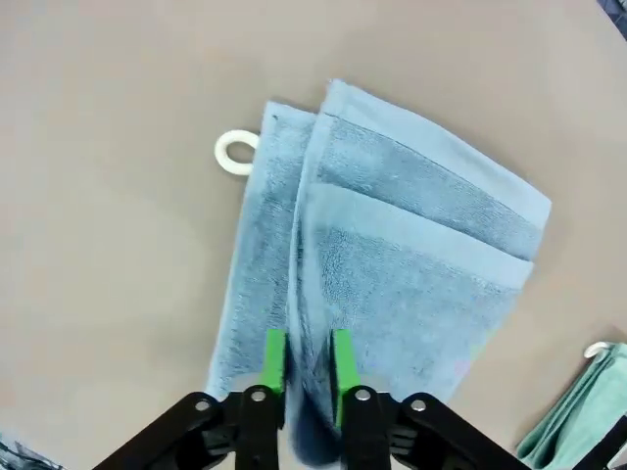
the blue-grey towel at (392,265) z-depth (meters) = 0.176
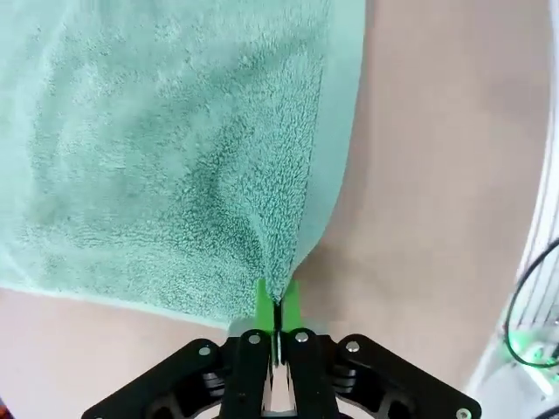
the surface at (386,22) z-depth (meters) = 0.129
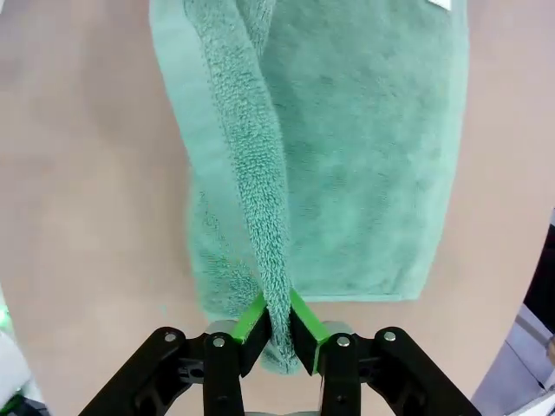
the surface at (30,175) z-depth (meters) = 0.191
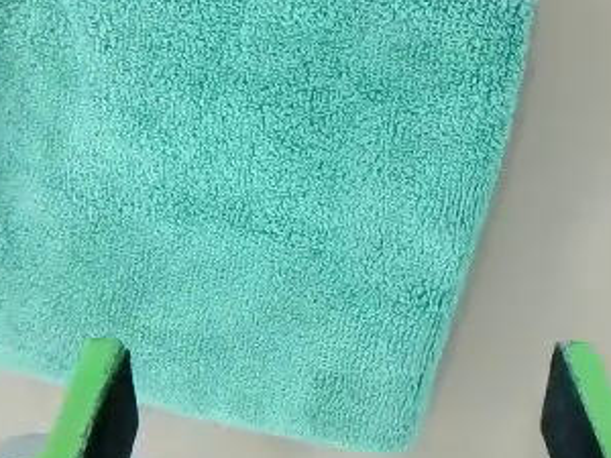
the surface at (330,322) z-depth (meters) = 0.215
